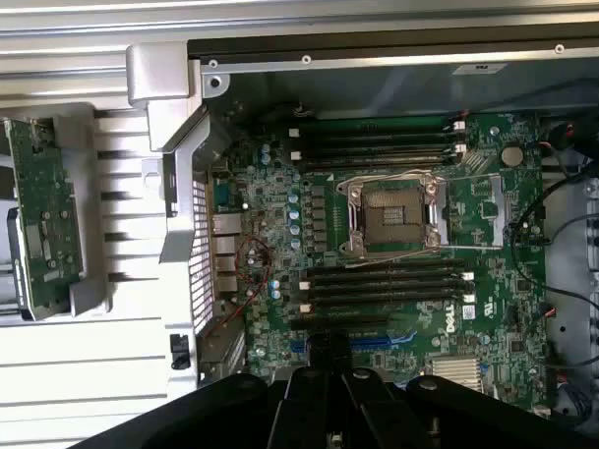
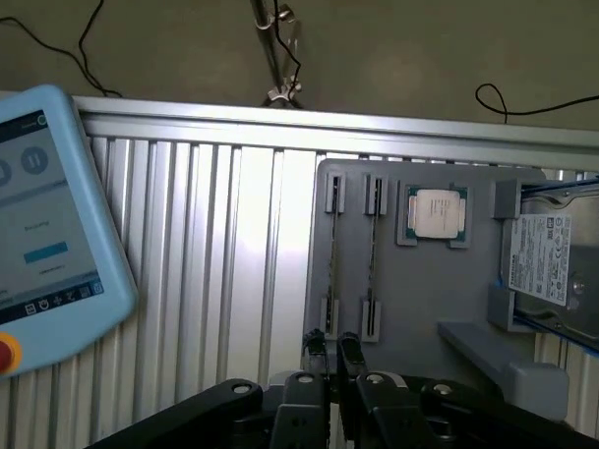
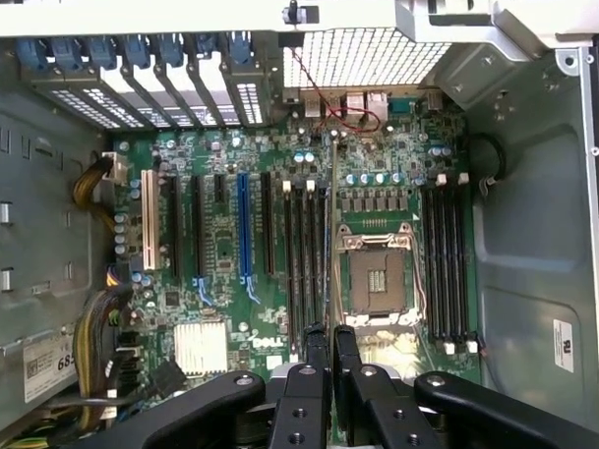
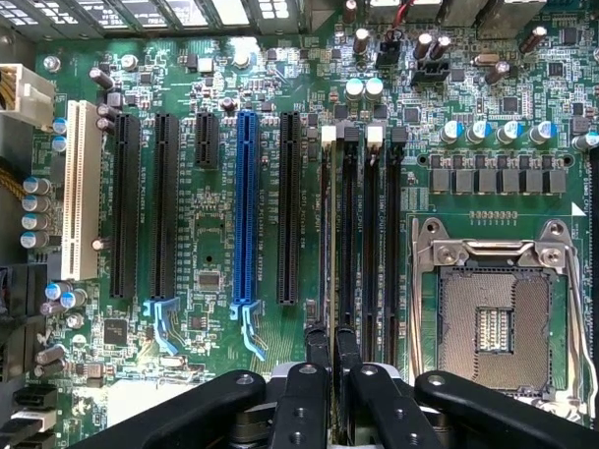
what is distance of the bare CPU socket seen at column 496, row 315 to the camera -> 6.9in.
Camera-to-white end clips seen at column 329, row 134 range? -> 6.7in.
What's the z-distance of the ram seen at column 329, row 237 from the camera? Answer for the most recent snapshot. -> 7.2in.
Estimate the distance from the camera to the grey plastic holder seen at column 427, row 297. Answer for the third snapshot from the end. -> 13.6in.
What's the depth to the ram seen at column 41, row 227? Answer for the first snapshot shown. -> 12.3in.
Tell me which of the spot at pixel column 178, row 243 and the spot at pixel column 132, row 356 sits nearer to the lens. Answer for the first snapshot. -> The spot at pixel column 178, row 243.
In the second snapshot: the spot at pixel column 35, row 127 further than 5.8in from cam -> Yes.
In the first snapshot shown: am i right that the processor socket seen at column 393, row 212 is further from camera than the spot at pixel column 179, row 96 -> Yes.
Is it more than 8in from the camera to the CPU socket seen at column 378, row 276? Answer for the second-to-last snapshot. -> Yes.
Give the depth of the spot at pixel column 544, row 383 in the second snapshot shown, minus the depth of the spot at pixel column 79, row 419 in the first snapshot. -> -6.5in.
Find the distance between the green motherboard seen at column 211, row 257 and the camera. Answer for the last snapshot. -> 7.5in.
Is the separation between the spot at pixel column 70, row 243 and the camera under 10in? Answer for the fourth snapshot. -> Yes.
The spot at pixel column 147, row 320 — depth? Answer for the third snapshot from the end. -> 14.2in.
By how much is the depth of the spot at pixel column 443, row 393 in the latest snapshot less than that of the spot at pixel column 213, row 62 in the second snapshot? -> 44.3in.
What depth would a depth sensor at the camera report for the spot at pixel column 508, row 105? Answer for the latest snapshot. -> 7.2in.
